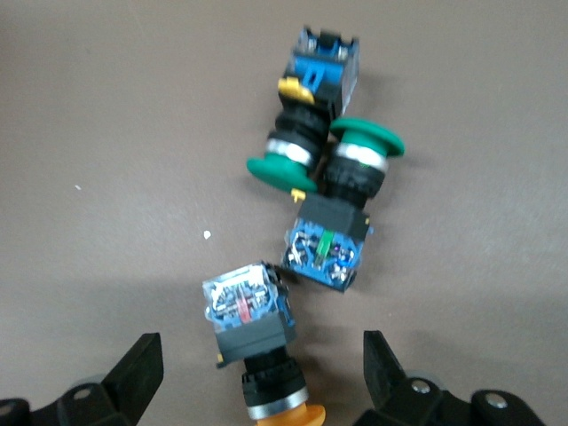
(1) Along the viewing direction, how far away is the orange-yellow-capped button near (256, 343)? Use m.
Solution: It's about 0.153 m away.
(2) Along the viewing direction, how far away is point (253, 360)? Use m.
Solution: It's about 0.155 m away.
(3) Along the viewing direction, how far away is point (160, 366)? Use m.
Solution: It's about 0.146 m away.
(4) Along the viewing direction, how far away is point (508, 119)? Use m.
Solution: It's about 0.181 m away.
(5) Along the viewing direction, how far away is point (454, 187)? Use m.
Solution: It's about 0.180 m away.
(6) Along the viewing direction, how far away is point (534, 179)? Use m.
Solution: It's about 0.173 m away.
